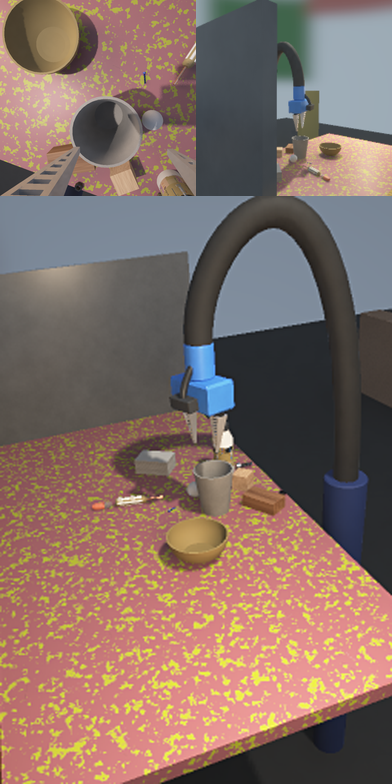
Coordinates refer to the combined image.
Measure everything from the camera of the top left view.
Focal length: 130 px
Estimate the true distance between the nut at column 77, row 188 and the cup at column 106, row 131.
Answer: About 126 mm
What's the depth of point column 0, row 53 in this frame?
Answer: About 244 mm
How far do you reckon the bowl at column 41, row 35 is from the ball at column 152, row 120?
Answer: About 233 mm
